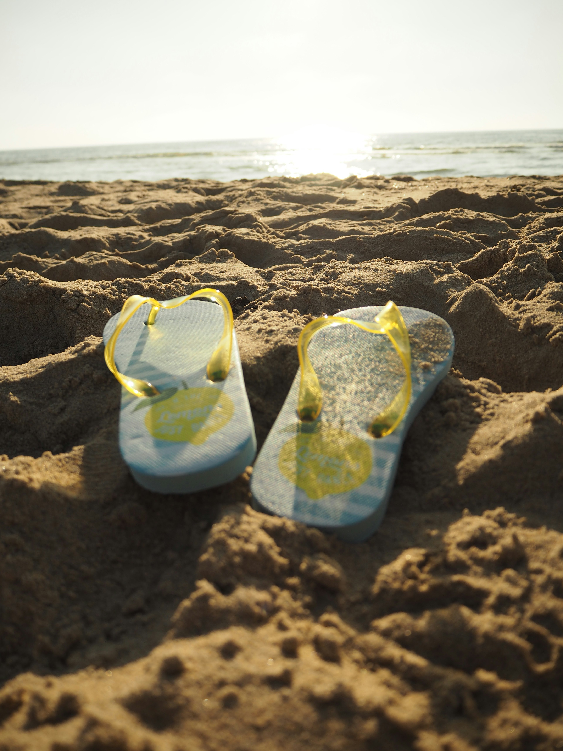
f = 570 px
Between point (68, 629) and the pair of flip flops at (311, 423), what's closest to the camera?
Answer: Point (68, 629).
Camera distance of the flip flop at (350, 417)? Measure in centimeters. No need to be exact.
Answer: Approximately 37 centimeters.
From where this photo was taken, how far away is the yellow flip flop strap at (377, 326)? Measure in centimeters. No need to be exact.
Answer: Approximately 40 centimeters.
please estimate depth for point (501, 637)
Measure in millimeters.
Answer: Approximately 250 millimeters.
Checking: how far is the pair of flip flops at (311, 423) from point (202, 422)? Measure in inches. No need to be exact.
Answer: Approximately 3 inches.
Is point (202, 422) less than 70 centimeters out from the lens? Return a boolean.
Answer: True
